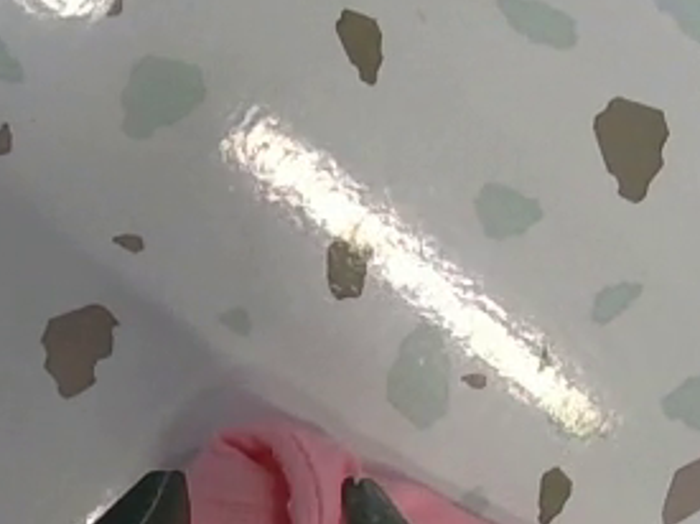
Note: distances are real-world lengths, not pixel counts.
The straight-line distance between the point at 120,377 and the point at 622,95 is 10.6 cm.
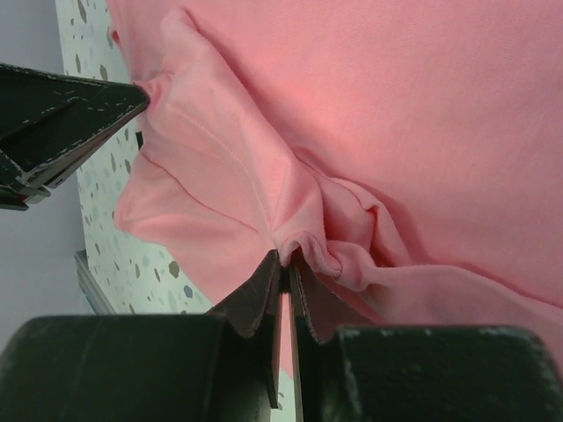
The straight-line distance between the point at 166,292 and the point at 448,218 is 28.1 cm.
